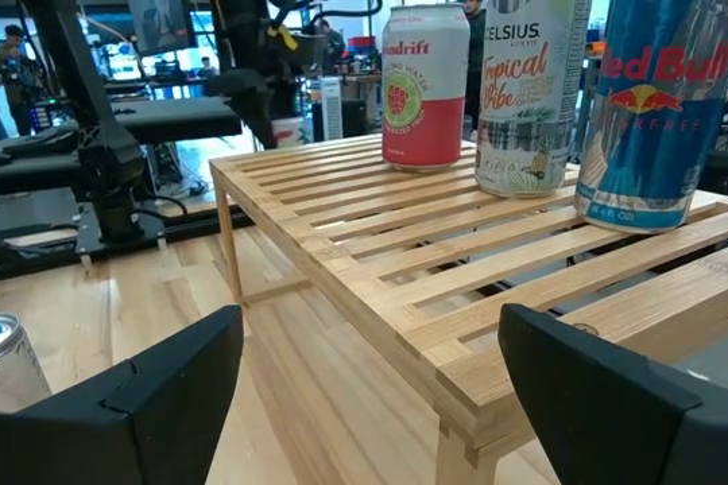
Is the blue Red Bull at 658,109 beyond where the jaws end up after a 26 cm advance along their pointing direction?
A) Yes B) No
B
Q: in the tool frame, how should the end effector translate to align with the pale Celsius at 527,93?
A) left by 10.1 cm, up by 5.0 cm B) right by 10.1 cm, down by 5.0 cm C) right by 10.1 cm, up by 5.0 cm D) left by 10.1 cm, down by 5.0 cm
C
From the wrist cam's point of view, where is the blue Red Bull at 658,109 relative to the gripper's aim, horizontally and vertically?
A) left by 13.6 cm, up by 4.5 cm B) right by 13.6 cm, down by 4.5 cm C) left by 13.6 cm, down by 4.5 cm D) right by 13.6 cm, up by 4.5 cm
D
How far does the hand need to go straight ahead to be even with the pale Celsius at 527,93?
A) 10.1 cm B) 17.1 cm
B
